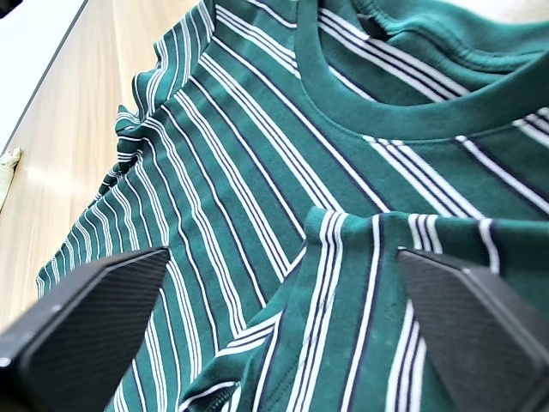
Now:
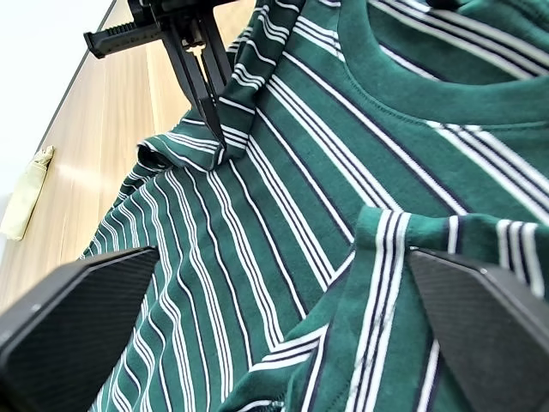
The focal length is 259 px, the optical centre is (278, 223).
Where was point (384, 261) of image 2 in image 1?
[328, 254]
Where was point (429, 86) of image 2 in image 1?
[365, 105]
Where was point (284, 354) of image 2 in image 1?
[245, 340]
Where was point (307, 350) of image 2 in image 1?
[265, 335]
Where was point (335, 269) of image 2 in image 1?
[291, 263]
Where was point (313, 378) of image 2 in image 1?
[268, 357]
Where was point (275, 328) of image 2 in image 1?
[239, 317]
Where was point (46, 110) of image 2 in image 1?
[14, 110]
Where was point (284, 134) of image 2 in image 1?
[249, 141]
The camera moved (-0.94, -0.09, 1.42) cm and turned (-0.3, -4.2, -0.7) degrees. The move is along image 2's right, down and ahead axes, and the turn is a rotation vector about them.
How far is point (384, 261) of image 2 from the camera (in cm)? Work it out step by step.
Match in image 1: (328, 254)
Lens distortion: small
With the camera's turn undone = (328, 254) rotated by (0.3, 4.2, 0.7) degrees = (348, 254)
Shift in x = 348 - 384 = -36 px
Pixels from centre = 348 - 278 = 70 px
Depth = (focal length * move right - pixels from centre * move ahead) / shift = (259 * (-0.94) - 70 * 1.42) / (-36) = (-243.46 - 99.4) / (-36) = -342.86 / (-36) = 9.5 cm
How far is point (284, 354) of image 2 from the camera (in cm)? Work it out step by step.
Match in image 1: (245, 340)
Lens distortion: small
With the camera's turn undone = (245, 340) rotated by (0.3, 4.2, 0.7) degrees = (263, 337)
Shift in x = 263 - 284 = -21 px
Pixels from centre = 263 - 278 = -15 px
Depth = (focal length * move right - pixels from centre * move ahead) / shift = (259 * (-0.94) - (-15) * 1.42) / (-21) = (-243.46 - (-21.3)) / (-21) = -222.16 / (-21) = 10.6 cm
